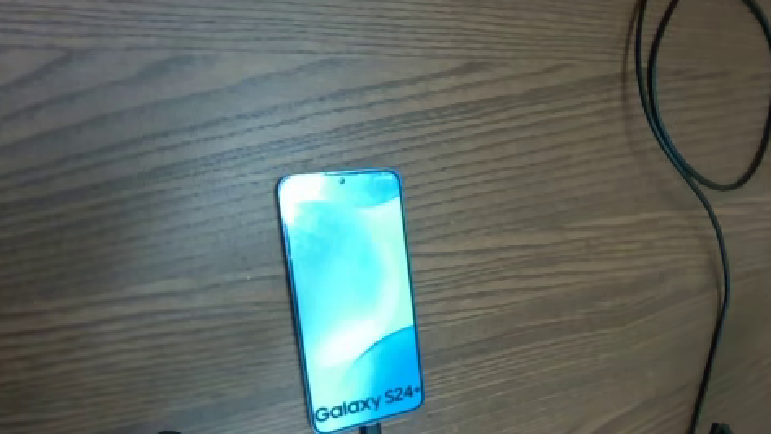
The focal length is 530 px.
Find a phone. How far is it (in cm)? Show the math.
Location: (340, 207)
Edges: (336, 173), (366, 423)
Apparent size = √((366 - 336)² + (423 - 173)²) = 252 px
True size ≈ 15.6 cm
Depth = focal length × true size / apparent size = 530 × 15.6 / 252 = 32.8 cm
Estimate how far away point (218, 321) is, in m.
0.298
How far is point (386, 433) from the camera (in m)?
0.352
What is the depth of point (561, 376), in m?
0.418
